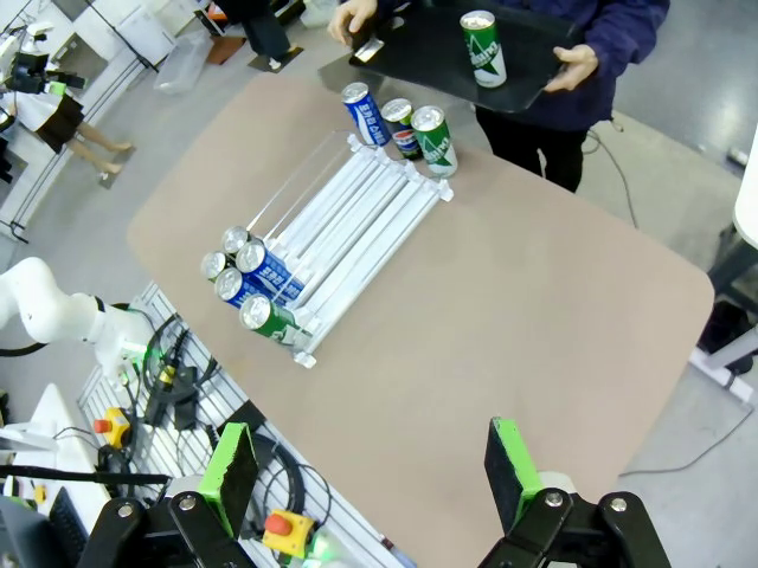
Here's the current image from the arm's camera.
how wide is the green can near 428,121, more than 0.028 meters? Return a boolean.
true
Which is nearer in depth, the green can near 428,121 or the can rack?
green can
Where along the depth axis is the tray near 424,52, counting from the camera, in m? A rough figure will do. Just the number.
0.67
